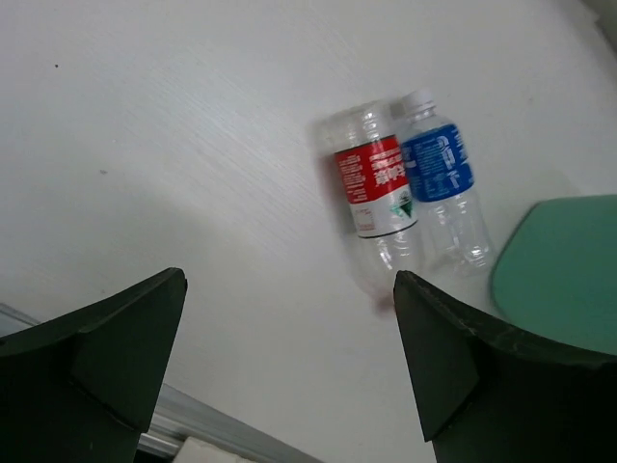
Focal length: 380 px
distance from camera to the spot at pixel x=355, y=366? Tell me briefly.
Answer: Around 434 millimetres.
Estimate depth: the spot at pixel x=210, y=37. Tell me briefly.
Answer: About 348 millimetres.
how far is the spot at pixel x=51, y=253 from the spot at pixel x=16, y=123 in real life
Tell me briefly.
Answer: About 107 millimetres.
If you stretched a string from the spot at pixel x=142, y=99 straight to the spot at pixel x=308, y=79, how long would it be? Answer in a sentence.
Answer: The distance is about 163 millimetres.
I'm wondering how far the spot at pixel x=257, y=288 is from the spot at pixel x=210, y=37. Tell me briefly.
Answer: Somewhere around 244 millimetres.
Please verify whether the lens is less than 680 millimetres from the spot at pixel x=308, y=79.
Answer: yes
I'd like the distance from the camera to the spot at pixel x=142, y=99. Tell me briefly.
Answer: 332 millimetres from the camera.
